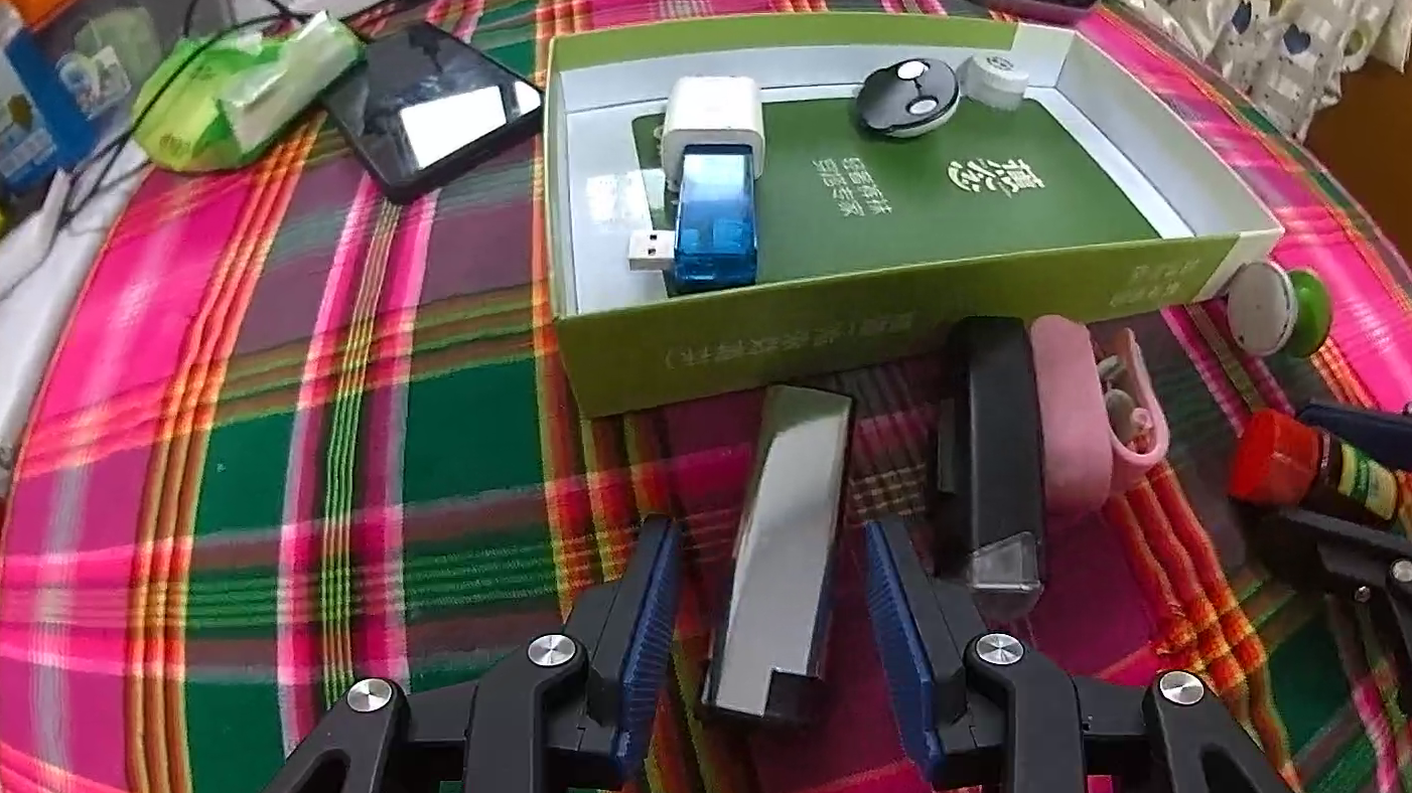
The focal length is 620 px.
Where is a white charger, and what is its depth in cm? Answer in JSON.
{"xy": [710, 112], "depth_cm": 18.5}
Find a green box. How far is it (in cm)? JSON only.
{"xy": [638, 347], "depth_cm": 12.5}
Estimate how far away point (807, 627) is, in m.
0.109
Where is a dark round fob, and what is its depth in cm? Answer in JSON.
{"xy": [911, 98], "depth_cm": 20.8}
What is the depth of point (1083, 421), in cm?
12.6
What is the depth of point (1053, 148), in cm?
22.9
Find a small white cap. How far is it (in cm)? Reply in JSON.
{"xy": [990, 74], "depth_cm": 22.9}
